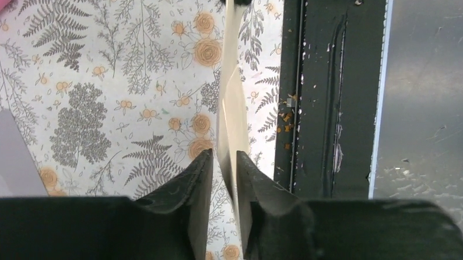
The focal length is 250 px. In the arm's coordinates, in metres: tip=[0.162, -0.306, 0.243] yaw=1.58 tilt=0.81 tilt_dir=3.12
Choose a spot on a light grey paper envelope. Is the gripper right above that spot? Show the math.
Light grey paper envelope: at (9, 178)
Spot straight below the gripper: (219, 127)
Gap right in the picture: about -0.321 m
Gap up in the picture: about -0.080 m
Picture right, in the arm's axes = (cos(yaw), sin(yaw)) = (cos(1.58), sin(1.58)) = (-0.009, 1.000)
Picture up, in the arm's axes = (-sin(yaw), cos(yaw)) = (-1.000, -0.009)
Move = gap right * picture right + gap up * picture up = -0.321 * (-0.009, 1.000) + (-0.080) * (-1.000, -0.009) = (0.083, -0.320) m
Goal = tip + move = (0.162, -0.306) + (0.083, -0.320) = (0.245, -0.626) m
Length of the move = sqrt(0.083^2 + (-0.320)^2) = 0.331 m
Lined up (within 0.02 m)? 0.331 >= 0.02, so no
